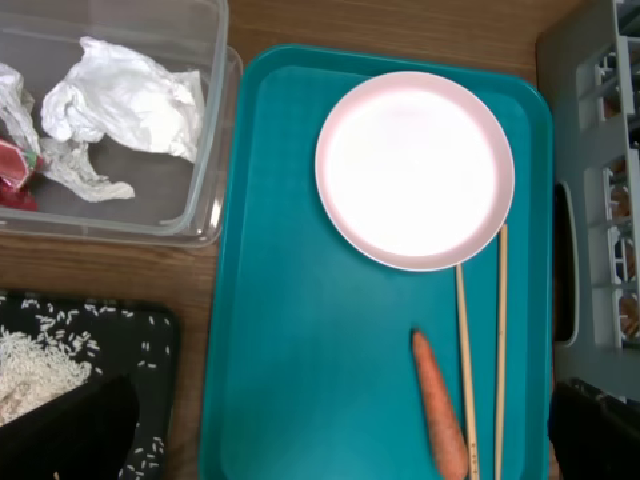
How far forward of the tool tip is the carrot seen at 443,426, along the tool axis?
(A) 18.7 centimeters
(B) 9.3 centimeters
(A)
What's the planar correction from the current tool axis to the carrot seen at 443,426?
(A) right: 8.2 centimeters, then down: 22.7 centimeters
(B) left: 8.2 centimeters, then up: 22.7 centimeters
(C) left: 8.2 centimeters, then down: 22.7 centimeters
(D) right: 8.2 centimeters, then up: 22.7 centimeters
(A)
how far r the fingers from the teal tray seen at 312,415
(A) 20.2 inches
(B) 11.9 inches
(B)
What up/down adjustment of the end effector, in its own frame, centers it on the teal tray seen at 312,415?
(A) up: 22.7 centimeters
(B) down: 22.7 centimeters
(B)
